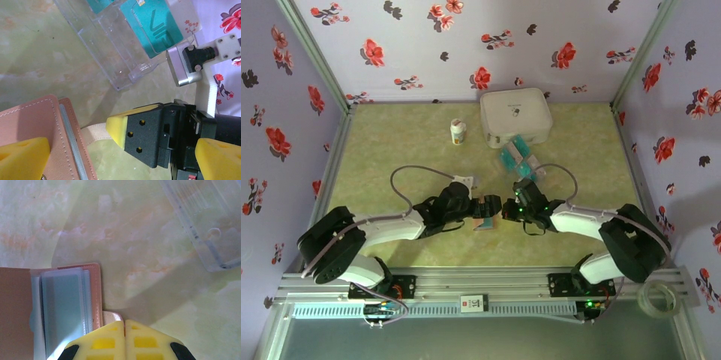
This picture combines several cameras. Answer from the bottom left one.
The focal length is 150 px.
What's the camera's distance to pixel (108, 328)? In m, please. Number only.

0.079

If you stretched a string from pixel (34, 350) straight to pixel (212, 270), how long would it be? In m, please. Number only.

0.164

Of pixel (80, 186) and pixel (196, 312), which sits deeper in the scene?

pixel (80, 186)

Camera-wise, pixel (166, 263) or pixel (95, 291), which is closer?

pixel (166, 263)

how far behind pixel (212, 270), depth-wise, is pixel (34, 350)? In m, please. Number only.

0.055

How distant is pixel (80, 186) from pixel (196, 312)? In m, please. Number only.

0.142

